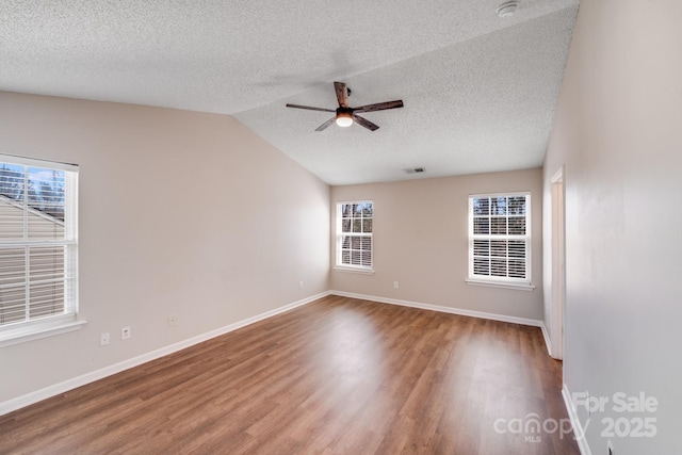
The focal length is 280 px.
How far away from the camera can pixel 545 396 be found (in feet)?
8.05

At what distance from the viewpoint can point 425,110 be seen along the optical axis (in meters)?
3.19

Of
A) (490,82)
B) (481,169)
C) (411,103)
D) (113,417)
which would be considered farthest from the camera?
(481,169)

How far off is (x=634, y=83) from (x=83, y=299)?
4.08 meters

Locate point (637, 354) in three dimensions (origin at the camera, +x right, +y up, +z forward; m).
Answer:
(1.11, -0.48, 1.06)

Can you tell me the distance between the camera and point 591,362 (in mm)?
1642

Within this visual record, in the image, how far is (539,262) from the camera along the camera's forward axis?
4.22 m

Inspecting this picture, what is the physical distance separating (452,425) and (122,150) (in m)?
3.94

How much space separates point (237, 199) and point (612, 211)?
3.95m

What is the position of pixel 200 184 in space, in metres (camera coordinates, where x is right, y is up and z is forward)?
(-1.82, 0.55, 3.66)

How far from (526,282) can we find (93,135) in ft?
18.9

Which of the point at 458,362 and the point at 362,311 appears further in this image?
the point at 362,311

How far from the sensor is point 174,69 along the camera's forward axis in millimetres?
2297

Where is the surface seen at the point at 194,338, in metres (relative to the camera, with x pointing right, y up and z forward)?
(-1.85, -1.40, 3.57)

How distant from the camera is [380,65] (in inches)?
99.4

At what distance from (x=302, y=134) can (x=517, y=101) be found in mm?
2679

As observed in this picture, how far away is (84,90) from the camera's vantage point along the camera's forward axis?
2451 mm

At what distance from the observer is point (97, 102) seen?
2760 mm

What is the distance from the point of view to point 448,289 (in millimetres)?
4926

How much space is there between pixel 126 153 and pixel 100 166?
0.28m

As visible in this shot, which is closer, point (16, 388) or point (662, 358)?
point (662, 358)

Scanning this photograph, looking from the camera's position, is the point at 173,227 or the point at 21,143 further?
the point at 173,227

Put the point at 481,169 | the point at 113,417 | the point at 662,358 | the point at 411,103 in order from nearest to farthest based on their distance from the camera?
the point at 662,358 → the point at 113,417 → the point at 411,103 → the point at 481,169
